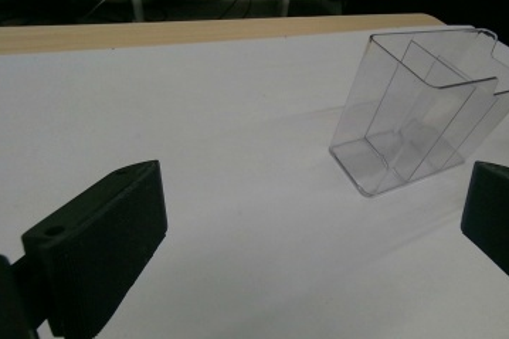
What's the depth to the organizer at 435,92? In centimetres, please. 17.1 cm
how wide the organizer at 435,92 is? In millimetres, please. 163 mm
